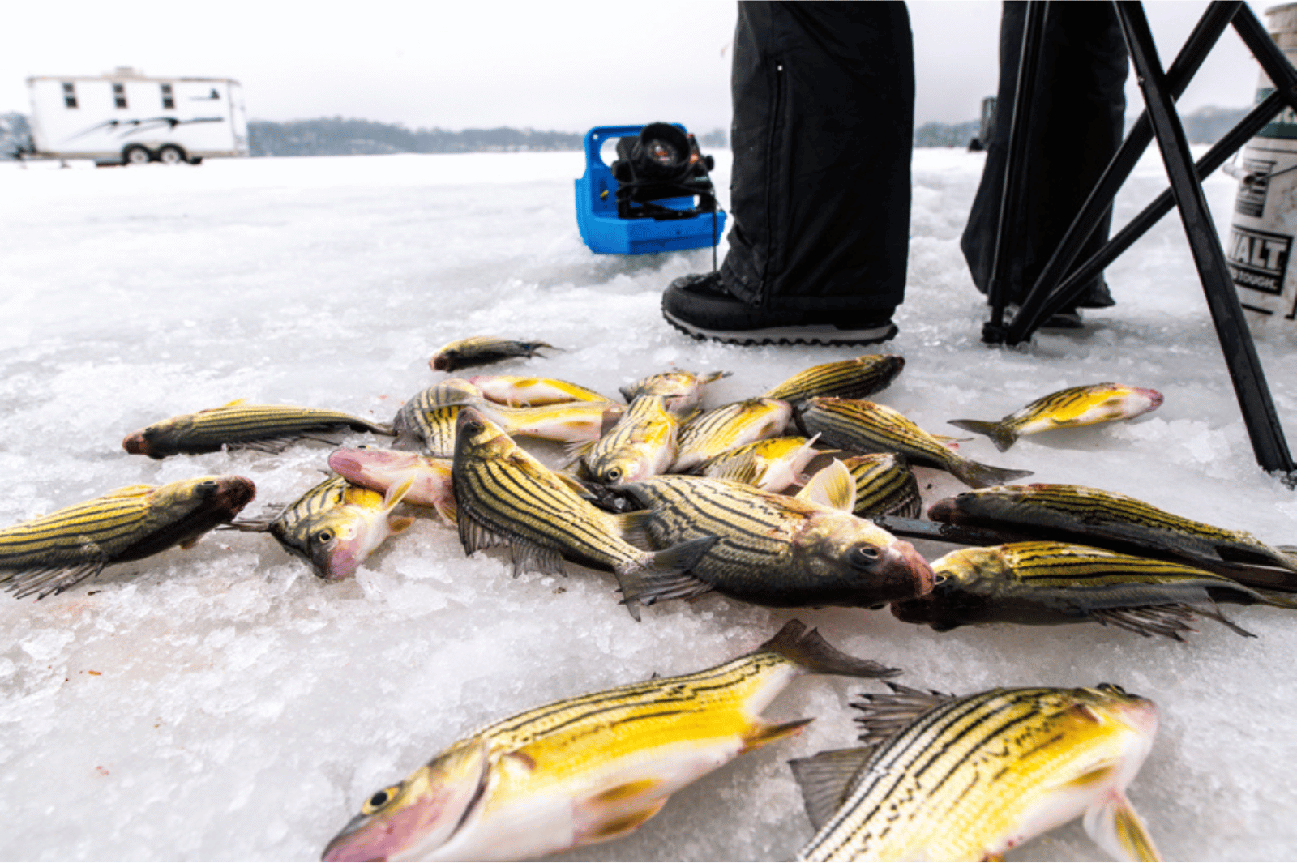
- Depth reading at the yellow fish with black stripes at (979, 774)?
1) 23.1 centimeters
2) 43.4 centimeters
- 2) 43.4 centimeters
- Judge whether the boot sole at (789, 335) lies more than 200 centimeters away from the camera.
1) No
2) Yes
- 1) No
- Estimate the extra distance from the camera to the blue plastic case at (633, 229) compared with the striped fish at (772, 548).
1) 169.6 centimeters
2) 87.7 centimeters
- 2) 87.7 centimeters
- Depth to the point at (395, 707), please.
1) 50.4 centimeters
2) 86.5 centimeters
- 1) 50.4 centimeters
